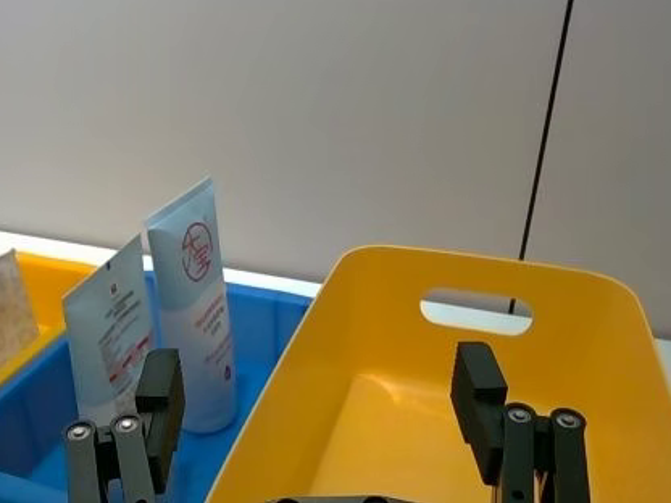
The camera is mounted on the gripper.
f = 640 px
Tell me: pixel [349, 231] or pixel [626, 126], which is nearer the camera?
=> pixel [626, 126]
Relative to the camera, is pixel [537, 165] farther off than pixel [52, 358]? Reply YES or NO.
=> YES
the depth at pixel [639, 136]? (in centimeters) Round it. Spell it out.
=> fifty-two centimetres
Out of pixel [141, 363] and pixel [208, 170], which is closer in?
=> pixel [141, 363]
